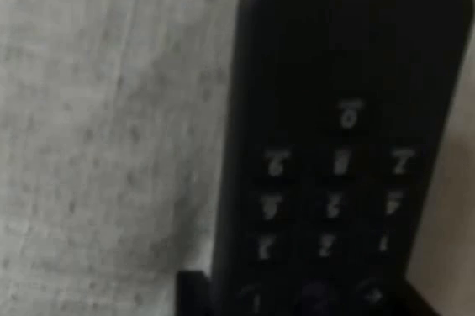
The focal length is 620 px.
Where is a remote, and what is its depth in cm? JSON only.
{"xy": [348, 41], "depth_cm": 11.3}
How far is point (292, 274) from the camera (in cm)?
13.5
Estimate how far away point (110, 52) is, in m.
0.136
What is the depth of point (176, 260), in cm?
15.8
